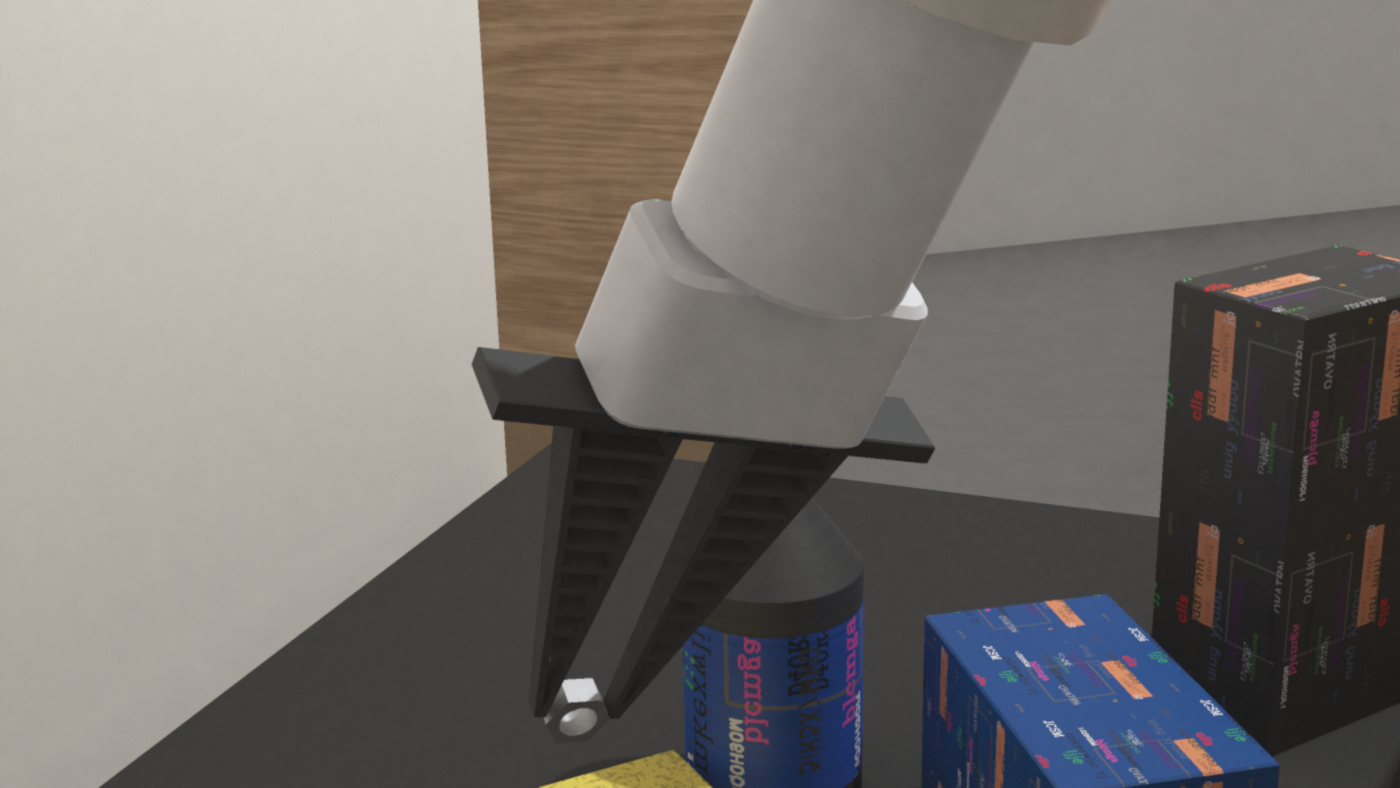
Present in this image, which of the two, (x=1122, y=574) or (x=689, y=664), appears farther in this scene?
(x=1122, y=574)

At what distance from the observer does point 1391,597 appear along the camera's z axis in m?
0.708

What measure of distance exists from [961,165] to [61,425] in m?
0.446

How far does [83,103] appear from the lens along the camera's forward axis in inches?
27.53

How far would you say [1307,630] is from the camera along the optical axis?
68.5cm

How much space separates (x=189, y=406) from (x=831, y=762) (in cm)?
32.5

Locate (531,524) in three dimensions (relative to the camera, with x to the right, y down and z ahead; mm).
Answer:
(-86, 67, 926)

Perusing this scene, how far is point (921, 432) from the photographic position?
46.3cm

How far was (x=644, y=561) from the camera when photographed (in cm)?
88.0

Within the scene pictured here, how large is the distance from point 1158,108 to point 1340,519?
331.3 cm

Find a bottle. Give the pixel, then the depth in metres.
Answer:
(782, 668), 0.625 metres

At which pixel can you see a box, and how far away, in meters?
(1284, 492), 0.659 meters

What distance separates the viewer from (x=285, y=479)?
0.854m

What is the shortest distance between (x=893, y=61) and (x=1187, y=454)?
377mm

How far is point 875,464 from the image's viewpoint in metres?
2.652

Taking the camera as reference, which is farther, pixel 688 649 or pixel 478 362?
pixel 688 649

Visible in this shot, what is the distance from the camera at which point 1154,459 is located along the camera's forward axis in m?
2.646

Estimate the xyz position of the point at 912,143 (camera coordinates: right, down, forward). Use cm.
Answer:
(4.4, -5.2, 37.3)
